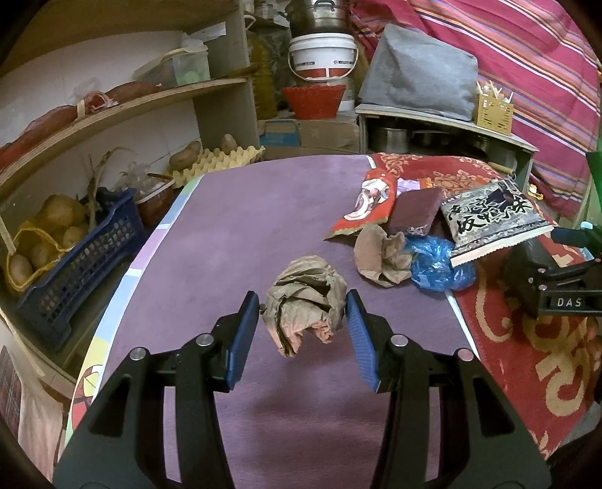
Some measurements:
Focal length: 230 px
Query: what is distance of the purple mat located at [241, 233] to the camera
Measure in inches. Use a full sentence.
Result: The scene depth at the purple mat located at [241, 233] is 11.2 in.
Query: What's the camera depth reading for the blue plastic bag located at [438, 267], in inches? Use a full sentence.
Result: Measured from the camera, the blue plastic bag located at [438, 267] is 6.7 in away.
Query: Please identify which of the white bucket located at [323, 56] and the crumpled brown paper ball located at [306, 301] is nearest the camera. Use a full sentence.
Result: Comparing the white bucket located at [323, 56] with the crumpled brown paper ball located at [306, 301], the nearer to the camera is the crumpled brown paper ball.
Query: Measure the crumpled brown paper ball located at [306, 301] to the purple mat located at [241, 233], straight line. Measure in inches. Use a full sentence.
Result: The Euclidean distance from the crumpled brown paper ball located at [306, 301] to the purple mat located at [241, 233] measures 7.6 in.
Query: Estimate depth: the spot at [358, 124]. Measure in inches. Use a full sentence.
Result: The range from the camera to the spot at [358, 124] is 29.8 in.
